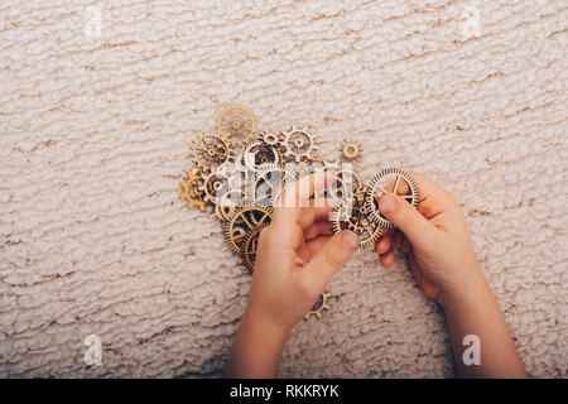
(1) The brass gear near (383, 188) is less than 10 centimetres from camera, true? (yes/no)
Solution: no
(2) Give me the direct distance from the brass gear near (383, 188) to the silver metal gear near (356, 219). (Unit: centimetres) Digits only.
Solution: 2.5
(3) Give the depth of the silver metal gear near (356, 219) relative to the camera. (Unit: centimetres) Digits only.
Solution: 31.3
